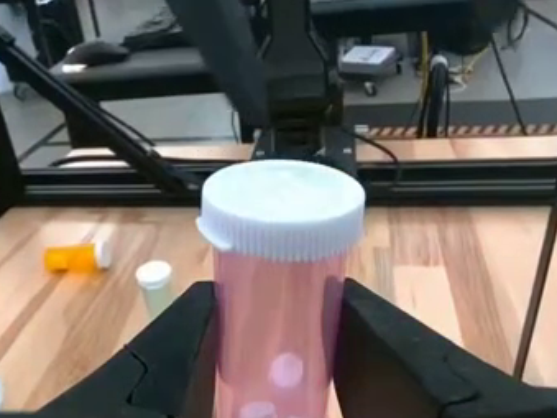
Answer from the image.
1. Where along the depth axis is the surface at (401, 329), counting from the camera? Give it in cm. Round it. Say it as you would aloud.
eight centimetres
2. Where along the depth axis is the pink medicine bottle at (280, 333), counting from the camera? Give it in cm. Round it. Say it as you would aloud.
nine centimetres
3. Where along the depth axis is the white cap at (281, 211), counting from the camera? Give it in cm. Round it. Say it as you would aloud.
eight centimetres
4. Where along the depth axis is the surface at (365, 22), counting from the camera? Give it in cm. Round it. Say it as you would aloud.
ninety-one centimetres
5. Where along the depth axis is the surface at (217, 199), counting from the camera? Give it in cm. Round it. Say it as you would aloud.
eight centimetres
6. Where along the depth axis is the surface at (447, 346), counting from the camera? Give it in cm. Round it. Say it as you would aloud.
eight centimetres
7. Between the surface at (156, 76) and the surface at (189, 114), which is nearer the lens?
the surface at (156, 76)
